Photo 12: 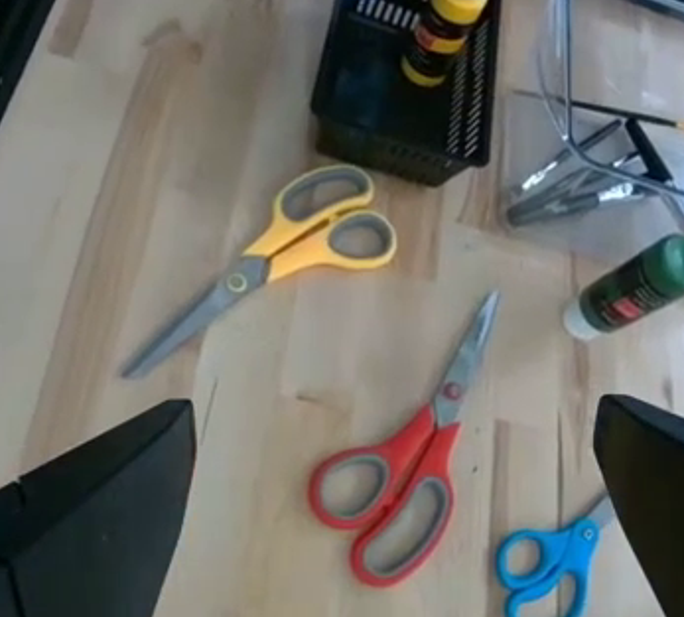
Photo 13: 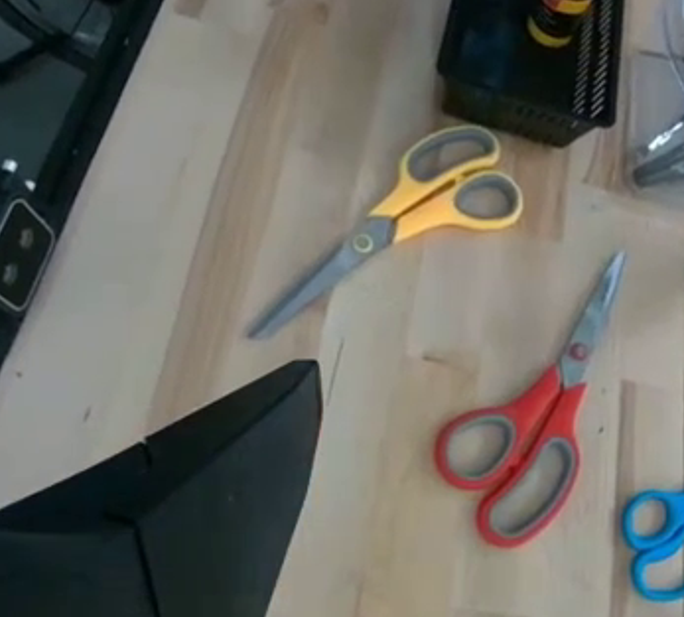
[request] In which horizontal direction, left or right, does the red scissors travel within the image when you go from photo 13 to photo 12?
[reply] Left
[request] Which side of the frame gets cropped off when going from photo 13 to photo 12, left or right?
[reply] Left
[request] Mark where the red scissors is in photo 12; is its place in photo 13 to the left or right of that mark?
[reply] Right
